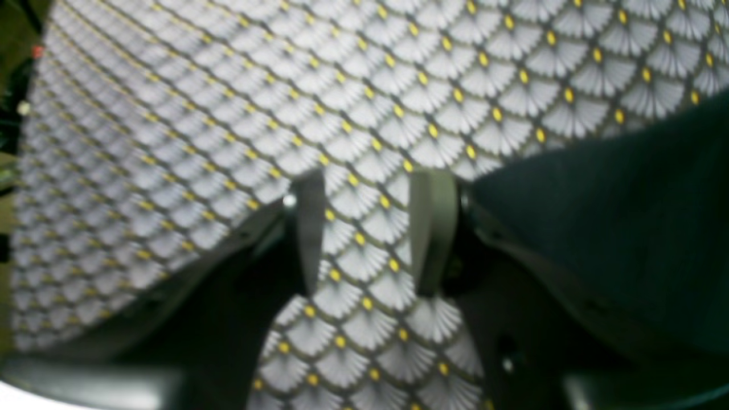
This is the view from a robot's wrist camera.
quick q: the spot at 525,42 farther from cam than the spot at 230,84?
No
quick q: the spot at 185,140 farther from cam than the spot at 364,102?
Yes
quick q: the spot at 224,118 farther from cam than the spot at 320,350?
Yes
Checking: how far is the spot at 320,350 from the spot at 230,84, in centimeters? Reply in plain English.
The segment joining the spot at 320,350 and the spot at 230,84 has a length of 21.8 cm.
What is the distance between the camera and the spot at 557,288, in centimeters? Reply in plain English.
The spot at 557,288 appears at a camera distance of 6.3 cm.
I'd like to know the distance between the spot at 224,118 and the spot at 557,288. [centimeters] Reply in plain English.
The spot at 224,118 and the spot at 557,288 are 25.9 cm apart.
